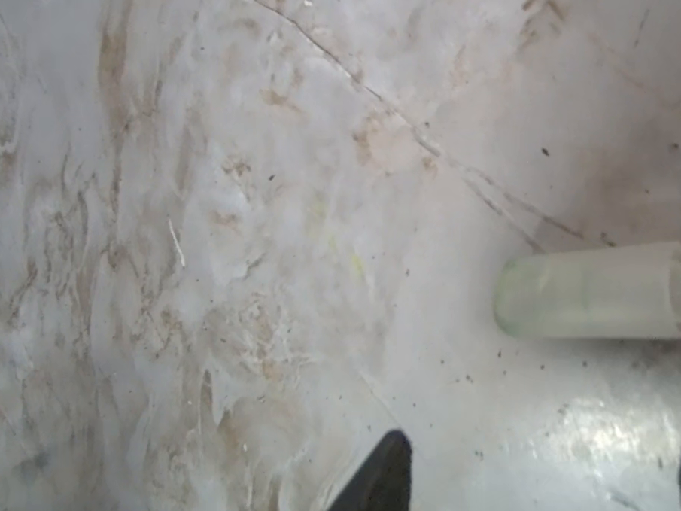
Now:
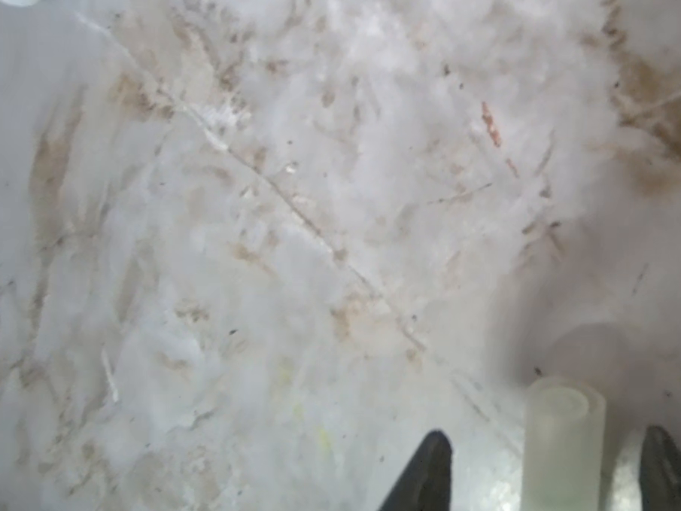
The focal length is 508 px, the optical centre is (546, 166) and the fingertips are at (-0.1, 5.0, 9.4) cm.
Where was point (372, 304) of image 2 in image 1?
[389, 120]
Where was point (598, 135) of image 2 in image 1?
out of view
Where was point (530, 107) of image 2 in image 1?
out of view
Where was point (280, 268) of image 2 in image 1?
[306, 104]
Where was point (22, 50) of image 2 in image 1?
out of view
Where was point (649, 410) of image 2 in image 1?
[656, 168]
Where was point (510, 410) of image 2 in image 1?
[520, 198]
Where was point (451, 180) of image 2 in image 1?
out of view
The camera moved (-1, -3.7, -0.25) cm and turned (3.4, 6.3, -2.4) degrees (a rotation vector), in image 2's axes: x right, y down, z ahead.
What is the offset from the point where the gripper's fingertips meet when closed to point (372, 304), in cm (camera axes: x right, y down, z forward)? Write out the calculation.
Same point in image 1: (389, 120)
Lens distortion: small
Corrected for the turn = (389, 120) rotated by (-3.4, -6.3, 2.4) degrees = (328, 141)
Disparity in y = 141 − 304 = -163 px
Pixels from centre = 141 − 166 = -25 px
Depth = (focal length × move down − pixels from centre × move ahead) ÷ disparity = (508 × (-3.7) − (-25) × (-0.25)) ÷ (-163) = (-1879.6 − 6.25) ÷ (-163) = -1885.85 ÷ (-163) = 11.6 cm
Right of the camera ≈ -4.0 cm
Down from the camera ≈ 2.9 cm
From the fingertips = (right, down, depth) − fingertips = (-4.0, 2.9, 11.6) − (-0.1, 5.0, 9.4) = (-3.9, -2.1, 2.2) cm
If I closed now, would that point be between the fingertips? no
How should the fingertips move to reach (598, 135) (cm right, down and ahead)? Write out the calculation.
Same point in image 1: out of view, so can't triangulate
Depth ≈ 9.7 cm
Right of the camera = (x − centre x) × depth ÷ focal length = (598 − 546) × 9.7 ÷ 508 = 1.0 cm
Down from the camera = (y − centre y) × depth ÷ focal length = (135 − 166) × 9.7 ÷ 508 = -0.6 cm
From the fingertips = (right, down, depth) − fingertips = (1.0, -0.6, 9.7) − (-0.1, 5.0, 9.4) = (1.1, -5.6, 0.3) cm
If I closed now, would that point be between the fingertips? no
